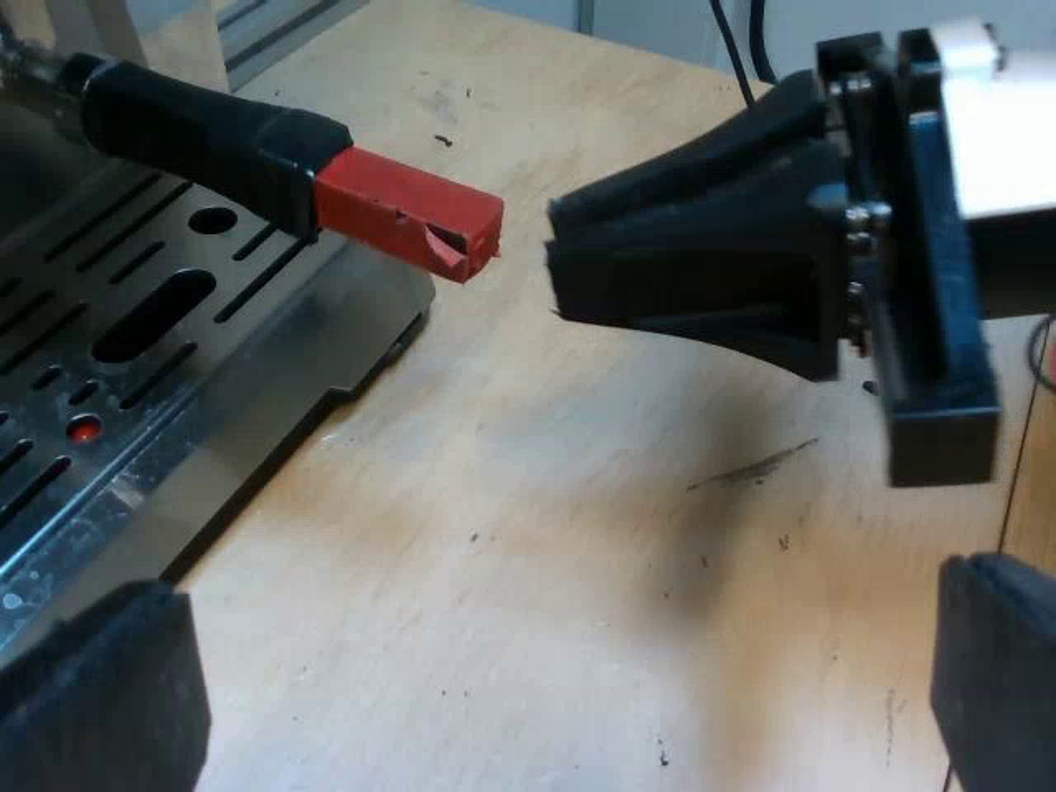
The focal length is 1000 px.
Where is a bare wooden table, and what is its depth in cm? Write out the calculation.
Pixel: (545, 545)
Endpoints: (357, 402), (996, 527)
Size in the image = sqrt((996 - 357)^2 + (527 - 402)^2) = 651 px
Real size ≈ 25.7 cm
Depth = focal length * real size / size in the image = 1000 * 25.7 / 651 = 39.5 cm
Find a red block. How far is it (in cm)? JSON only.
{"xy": [405, 212], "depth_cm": 25.3}
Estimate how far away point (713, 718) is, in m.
0.326
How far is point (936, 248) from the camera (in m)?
0.212
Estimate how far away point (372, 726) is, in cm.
31.8
